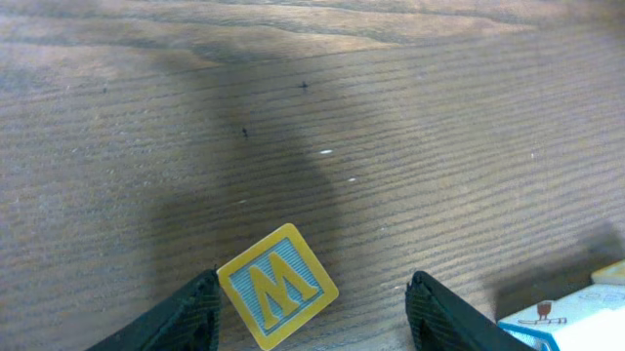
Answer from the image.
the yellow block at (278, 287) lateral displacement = Left by 1 centimeter.
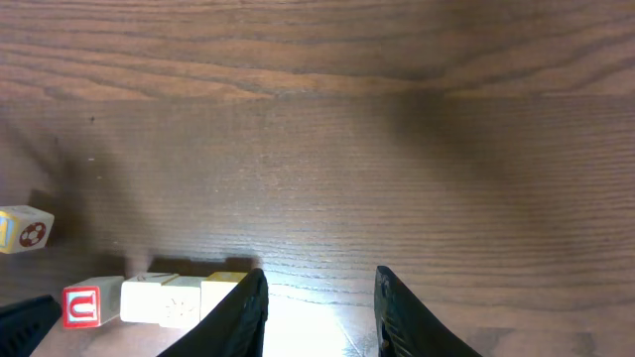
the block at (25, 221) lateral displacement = Left by 23 centimeters.
